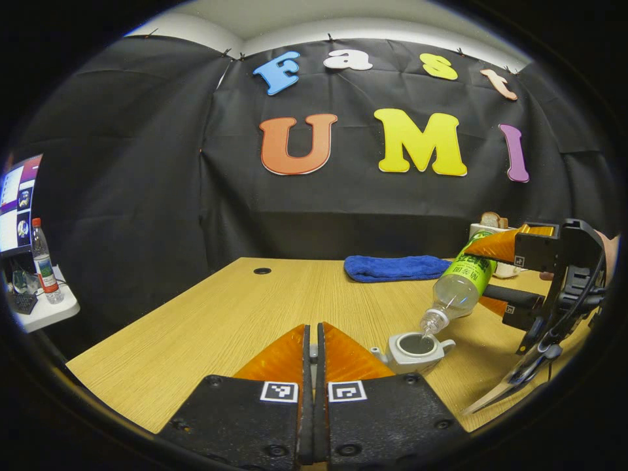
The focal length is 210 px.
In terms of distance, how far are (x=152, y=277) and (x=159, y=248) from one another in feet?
0.400

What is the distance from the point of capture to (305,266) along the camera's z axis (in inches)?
25.06

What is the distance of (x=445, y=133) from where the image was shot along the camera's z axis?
56.8 cm

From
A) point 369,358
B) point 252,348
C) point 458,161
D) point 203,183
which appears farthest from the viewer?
point 203,183

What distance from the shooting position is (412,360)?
14.5cm

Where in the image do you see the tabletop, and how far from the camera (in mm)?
(207, 327), 275 mm

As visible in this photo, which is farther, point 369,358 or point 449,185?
point 449,185

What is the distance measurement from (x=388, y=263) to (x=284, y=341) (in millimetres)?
508

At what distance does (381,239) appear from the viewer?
0.672 meters

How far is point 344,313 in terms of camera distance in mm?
350

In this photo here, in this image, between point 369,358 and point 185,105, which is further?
point 185,105

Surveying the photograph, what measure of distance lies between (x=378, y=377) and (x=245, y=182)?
2.563ft

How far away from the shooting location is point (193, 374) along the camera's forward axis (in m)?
0.161

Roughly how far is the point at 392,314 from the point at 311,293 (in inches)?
7.24

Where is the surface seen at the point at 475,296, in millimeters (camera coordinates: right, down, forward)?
(161, 67, 154)

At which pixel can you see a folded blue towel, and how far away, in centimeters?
[396, 267], 53.7 centimeters

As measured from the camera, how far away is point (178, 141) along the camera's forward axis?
0.615 metres

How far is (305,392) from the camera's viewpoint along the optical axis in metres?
0.064

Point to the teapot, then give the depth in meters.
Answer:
[413,350], 0.164 meters

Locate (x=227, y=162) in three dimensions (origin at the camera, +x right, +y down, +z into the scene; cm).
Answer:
(-34.2, -33.0, 73.3)
